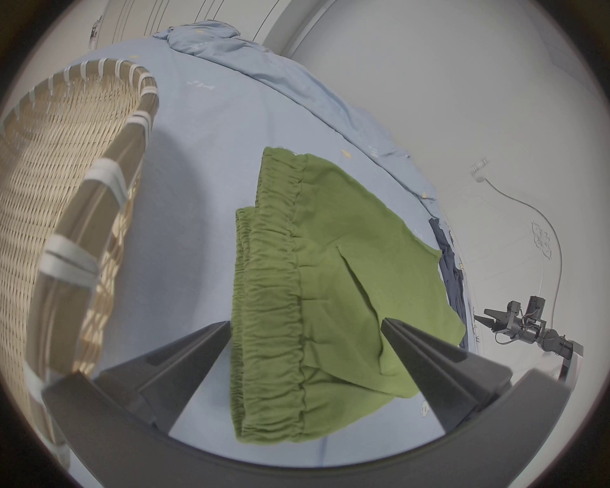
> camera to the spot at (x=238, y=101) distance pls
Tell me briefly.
Roughly 20.9 cm from the viewpoint.
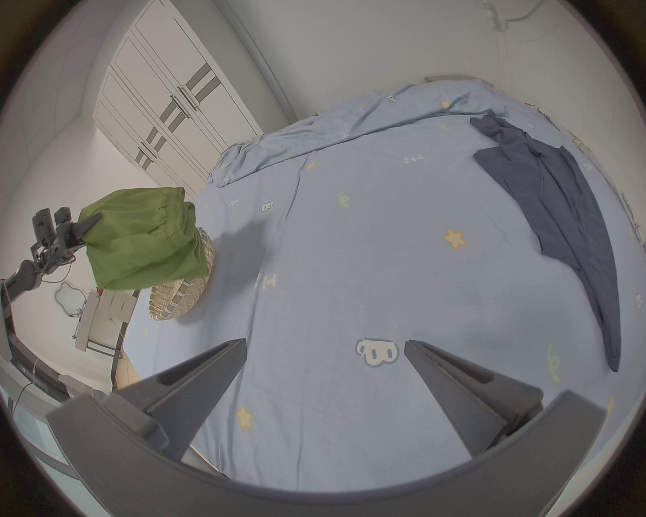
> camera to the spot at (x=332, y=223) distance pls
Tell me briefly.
Roughly 33.9 cm from the viewpoint.
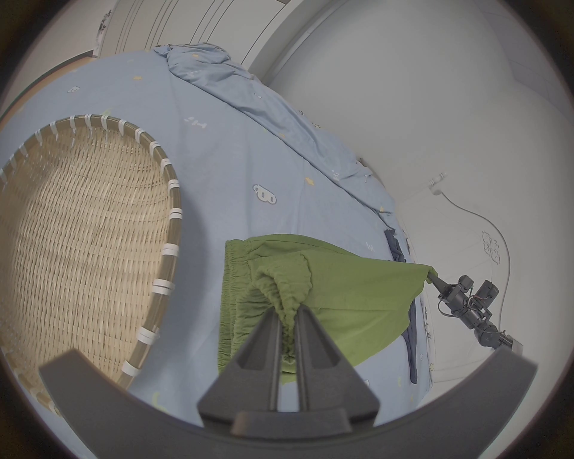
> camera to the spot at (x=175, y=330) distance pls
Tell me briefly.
Roughly 11.8 cm from the viewpoint.
